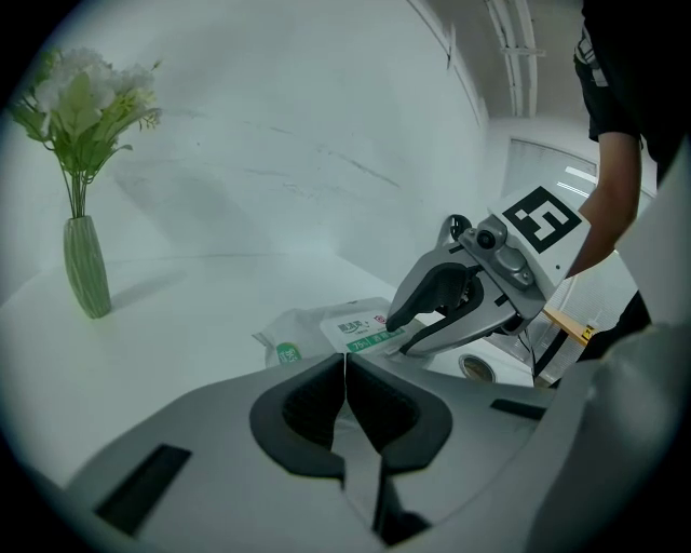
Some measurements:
Operator: If you measured from the camera, would the spot at pixel [343, 248] or the spot at pixel [329, 359] be closer?
Robot: the spot at pixel [329, 359]
Operator: Depth of the spot at pixel [424, 198] from the viewer? (in inches)
Robot: 34.5 inches
Operator: Quick one: the spot at pixel [248, 299] nearer the lens than the spot at pixel [265, 208]? Reply YES or NO.
Robot: YES
